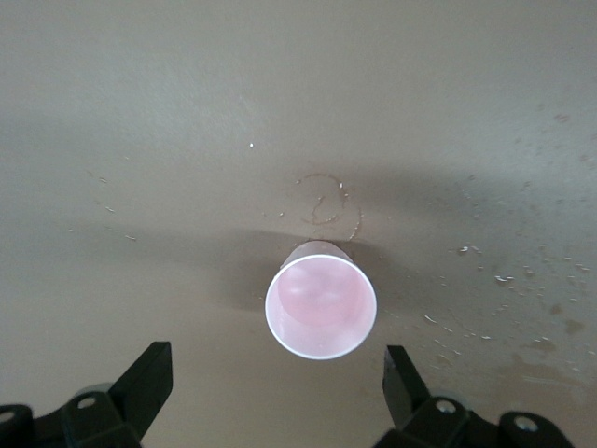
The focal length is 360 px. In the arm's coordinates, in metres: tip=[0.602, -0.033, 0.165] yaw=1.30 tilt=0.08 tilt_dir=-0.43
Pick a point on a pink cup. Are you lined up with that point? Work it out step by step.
Pink cup: at (320, 299)
Spot straight below the gripper: (292, 265)
Gap right in the picture ~ 0.026 m
Gap up in the picture ~ -0.032 m
Picture right, in the arm's axes = (cos(yaw), sin(yaw)) = (cos(1.30), sin(1.30)) = (0.267, 0.964)
Picture up, in the arm's axes = (-sin(yaw), cos(yaw)) = (-0.964, 0.267)
Move = gap right * picture right + gap up * picture up = 0.026 * (0.267, 0.964) + (-0.032) * (-0.964, 0.267) = (0.038, 0.017) m
Target = tip + move = (0.602, -0.033) + (0.038, 0.017) = (0.640, -0.016) m
Distance to move = sqrt(0.038**2 + 0.017**2) = 0.042 m
Lined up (within 0.02 m)? 0.042 >= 0.02, so no
